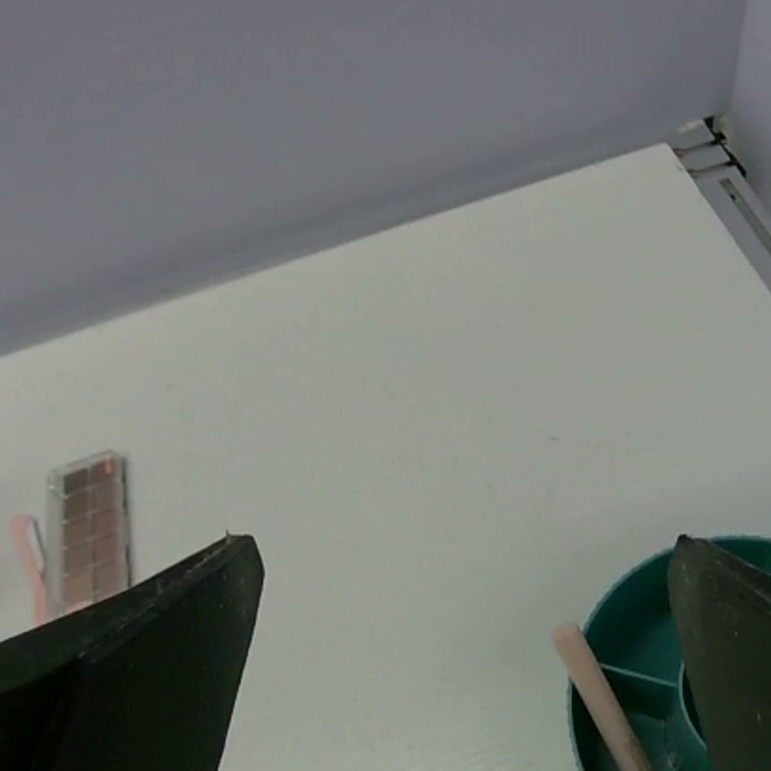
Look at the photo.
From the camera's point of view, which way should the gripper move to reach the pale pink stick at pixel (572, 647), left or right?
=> right
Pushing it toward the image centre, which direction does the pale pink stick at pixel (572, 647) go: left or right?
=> left
